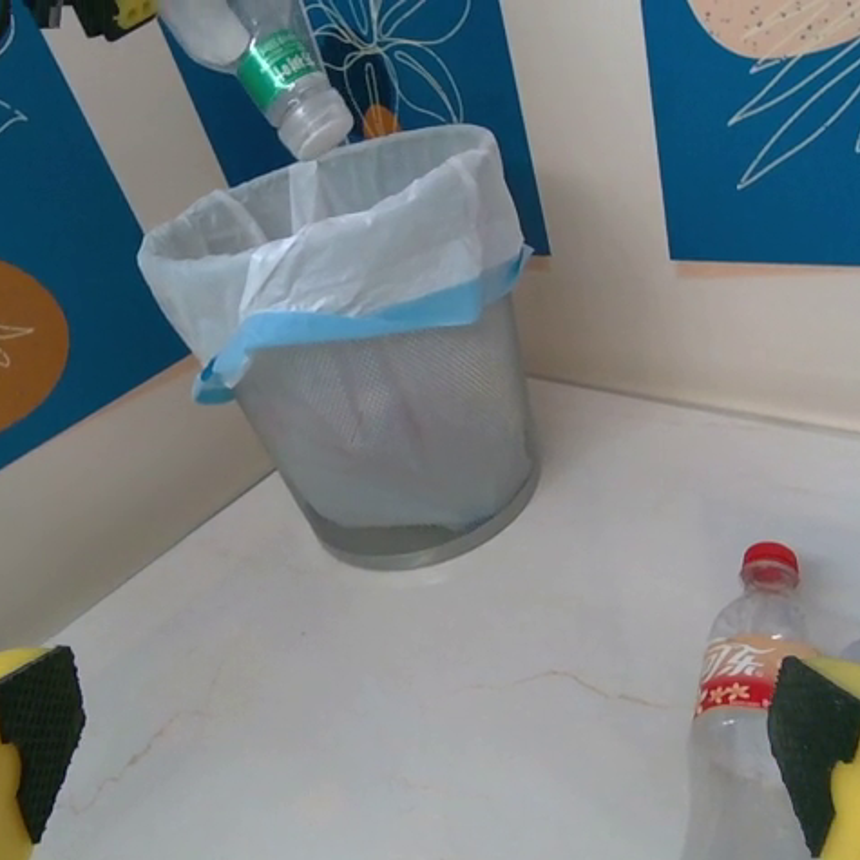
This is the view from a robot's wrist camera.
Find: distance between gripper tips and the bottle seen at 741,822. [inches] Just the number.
13.1
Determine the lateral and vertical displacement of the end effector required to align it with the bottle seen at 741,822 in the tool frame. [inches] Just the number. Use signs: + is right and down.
(6.1, 9.9)
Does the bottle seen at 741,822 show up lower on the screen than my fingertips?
yes
